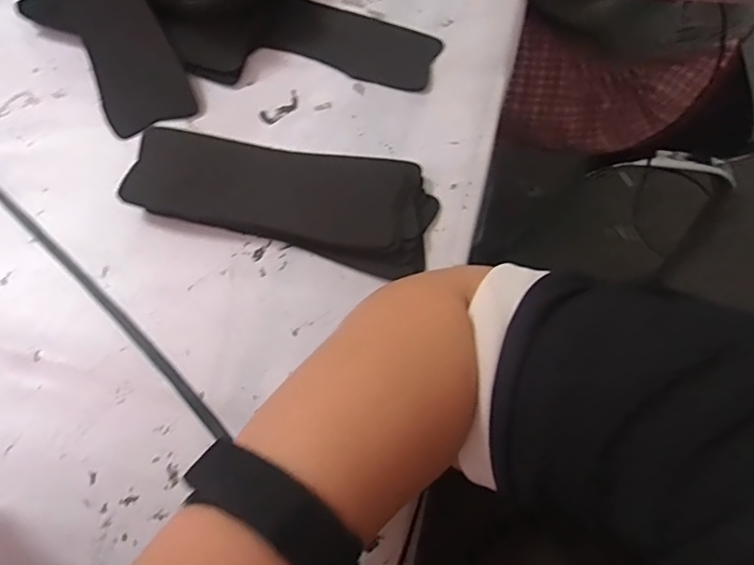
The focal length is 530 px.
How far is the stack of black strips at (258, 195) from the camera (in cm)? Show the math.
Edge pixels: (138, 156), (428, 228)
Real size ≈ 21.6 cm
Apparent size = sqrt((428 - 138)^2 + (228 - 156)^2) = 299 px
Distance from the camera = focal length * real size / apparent size = 530 * 21.6 / 299 = 38.3 cm
